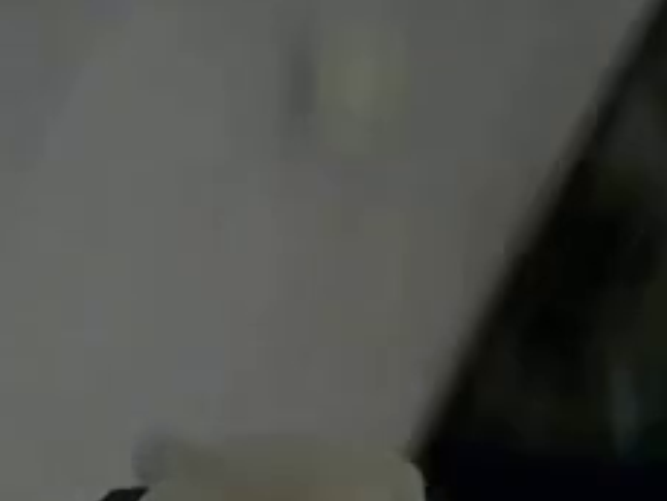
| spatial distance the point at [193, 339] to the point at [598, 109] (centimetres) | 25.1 |
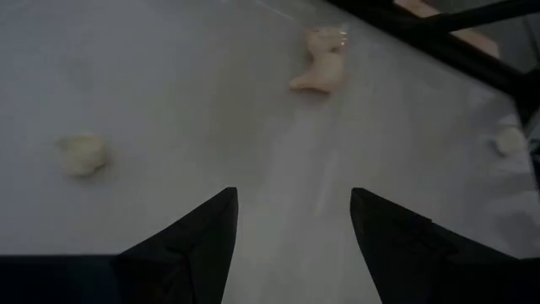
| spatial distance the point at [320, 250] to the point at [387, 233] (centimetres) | 18.3 |
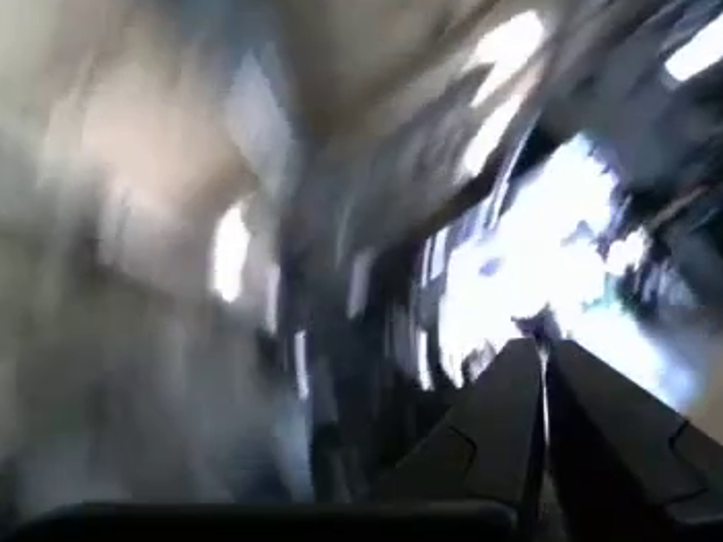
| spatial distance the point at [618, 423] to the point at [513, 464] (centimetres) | 1.6 |
